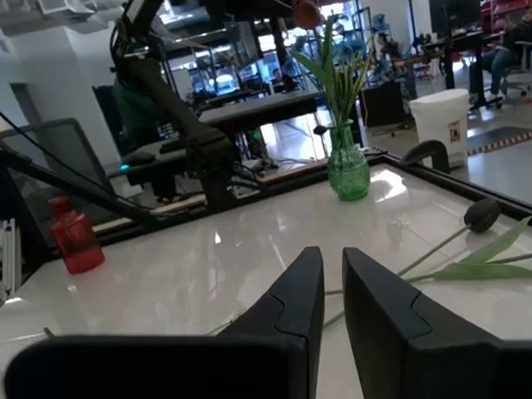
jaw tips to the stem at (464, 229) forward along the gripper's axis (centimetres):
31.9
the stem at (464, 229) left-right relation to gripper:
right
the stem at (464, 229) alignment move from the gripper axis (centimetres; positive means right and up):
(20.0, -14.3)
